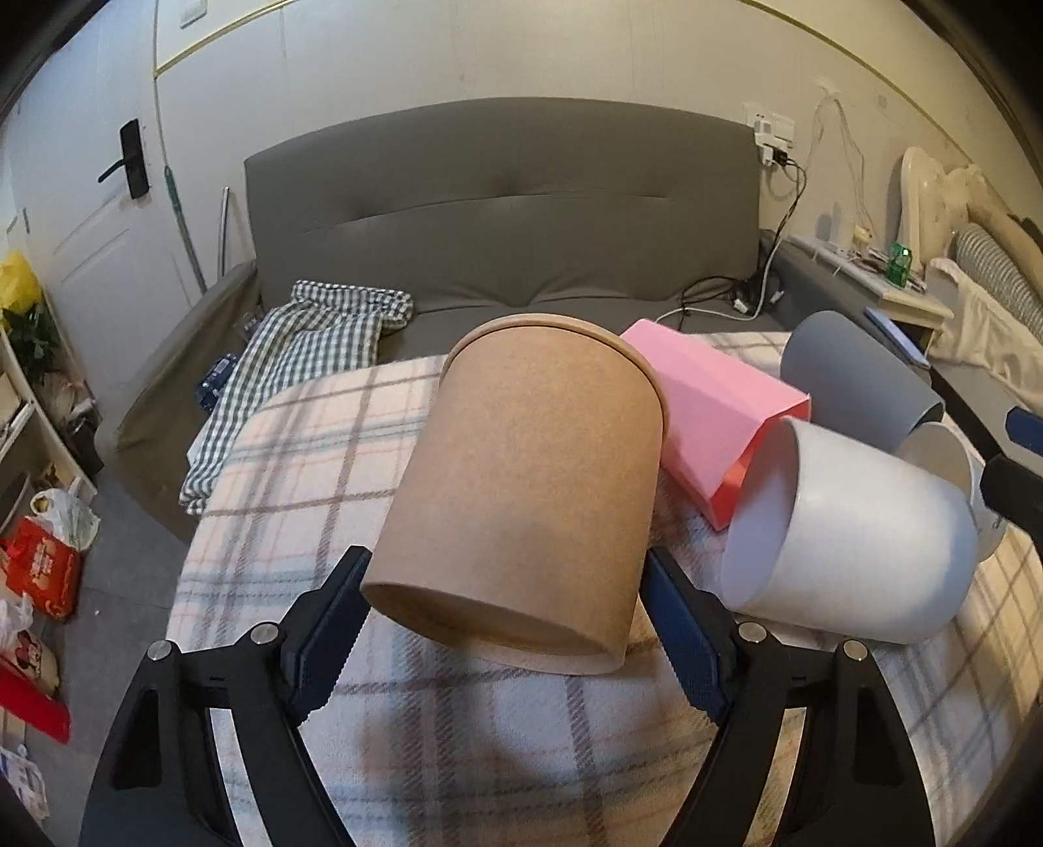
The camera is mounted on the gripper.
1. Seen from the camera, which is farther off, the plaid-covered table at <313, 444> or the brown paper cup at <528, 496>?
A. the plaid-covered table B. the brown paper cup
A
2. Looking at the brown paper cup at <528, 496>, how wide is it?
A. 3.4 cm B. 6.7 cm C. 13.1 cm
B
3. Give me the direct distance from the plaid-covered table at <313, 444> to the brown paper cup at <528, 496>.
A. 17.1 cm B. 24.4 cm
A
